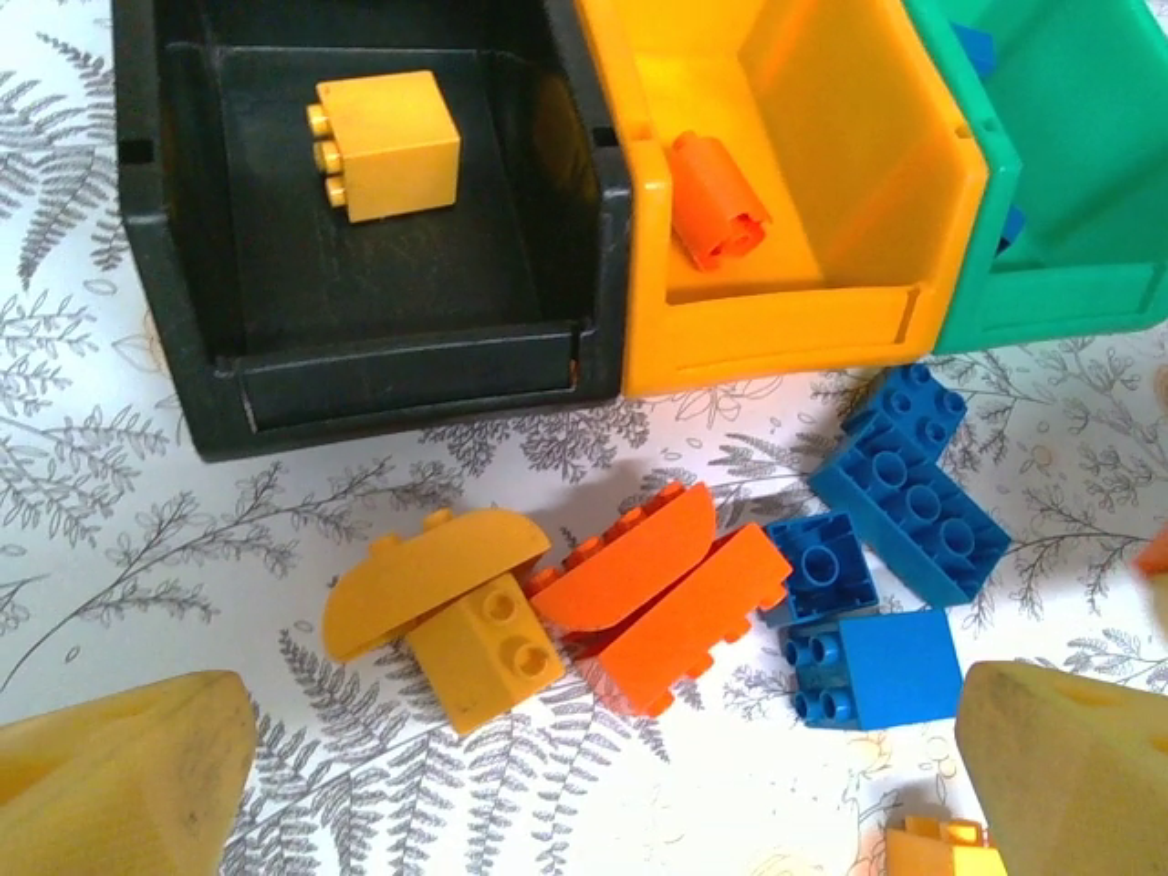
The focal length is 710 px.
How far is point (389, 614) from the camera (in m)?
0.18
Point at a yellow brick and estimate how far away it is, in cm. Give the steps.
Pixel: (384, 146)
Edge pixels: (314, 157), (456, 131)
Span in pixels = sqrt((456 - 314)^2 + (157 - 131)^2) = 144 px
Actual span ≈ 4.6 cm
Distance from the camera = focal length * actual span / span in pixels = 710 * 4.6 / 144 = 22.7 cm
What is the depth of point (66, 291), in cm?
22.1
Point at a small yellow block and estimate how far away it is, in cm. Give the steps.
Pixel: (484, 659)
Edge pixels: (429, 685), (540, 622)
Span in pixels = sqrt((540 - 429)^2 + (685 - 622)^2) = 128 px
Actual span ≈ 3.6 cm
Distance from the camera = focal length * actual span / span in pixels = 710 * 3.6 / 128 = 20.0 cm
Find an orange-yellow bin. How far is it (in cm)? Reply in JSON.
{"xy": [767, 349], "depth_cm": 23.2}
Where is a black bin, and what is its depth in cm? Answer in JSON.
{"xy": [183, 274], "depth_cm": 16.2}
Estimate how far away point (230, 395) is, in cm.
18.0
